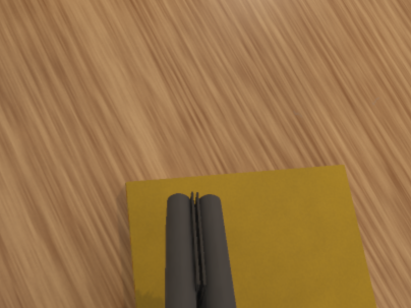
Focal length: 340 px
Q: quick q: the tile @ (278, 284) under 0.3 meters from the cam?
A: yes
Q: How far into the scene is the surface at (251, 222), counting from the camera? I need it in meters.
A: Around 0.125 meters.
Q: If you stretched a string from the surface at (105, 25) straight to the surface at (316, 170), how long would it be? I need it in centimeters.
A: 9.9 centimeters
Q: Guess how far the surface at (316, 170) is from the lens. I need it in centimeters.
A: Looks like 13.8 centimeters.
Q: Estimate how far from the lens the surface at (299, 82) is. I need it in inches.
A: About 5.9 inches from the camera.
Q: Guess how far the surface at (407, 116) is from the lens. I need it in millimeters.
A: That's 164 millimeters.
